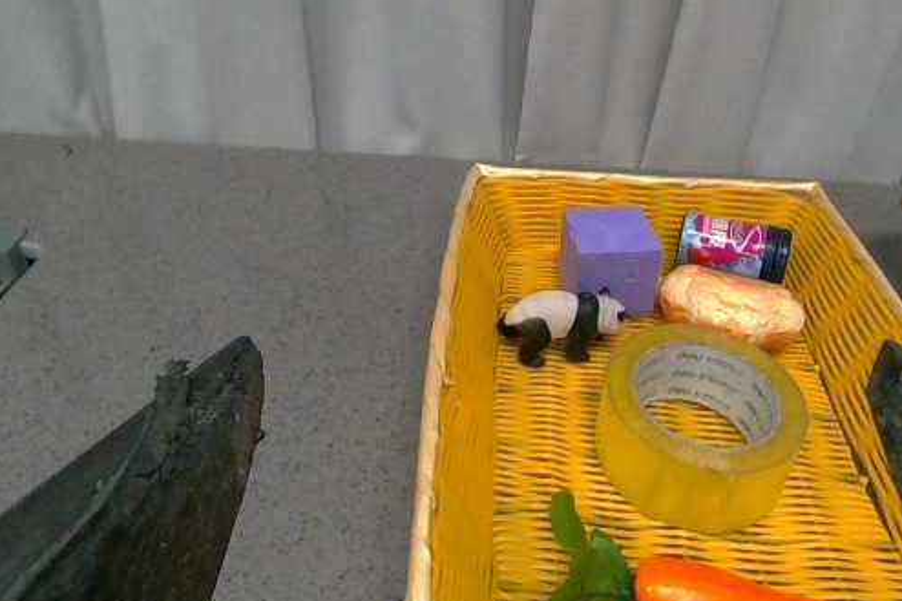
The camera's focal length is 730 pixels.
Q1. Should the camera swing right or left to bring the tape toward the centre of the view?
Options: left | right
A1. right

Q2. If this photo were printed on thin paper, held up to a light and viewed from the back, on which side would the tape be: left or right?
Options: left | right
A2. left

